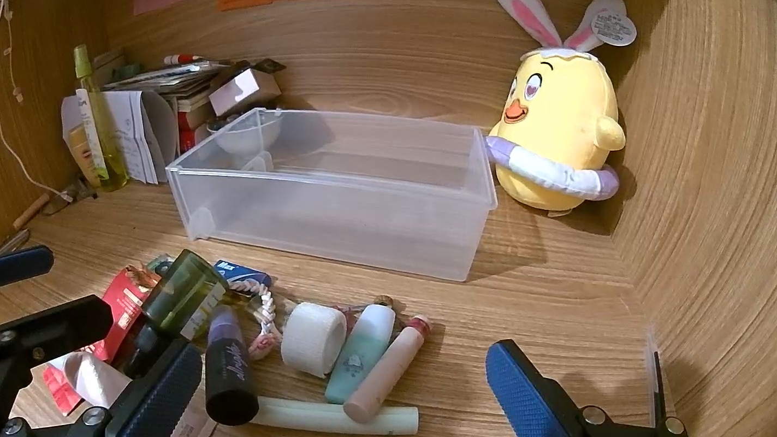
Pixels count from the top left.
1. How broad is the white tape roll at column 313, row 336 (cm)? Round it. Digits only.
4
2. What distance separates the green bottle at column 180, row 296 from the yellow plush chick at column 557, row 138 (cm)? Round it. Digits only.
33
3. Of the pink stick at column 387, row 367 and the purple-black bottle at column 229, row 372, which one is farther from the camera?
pink stick
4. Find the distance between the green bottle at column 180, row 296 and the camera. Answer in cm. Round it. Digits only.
20
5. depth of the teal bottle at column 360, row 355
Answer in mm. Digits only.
191
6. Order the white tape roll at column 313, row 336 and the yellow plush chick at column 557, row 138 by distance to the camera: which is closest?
white tape roll
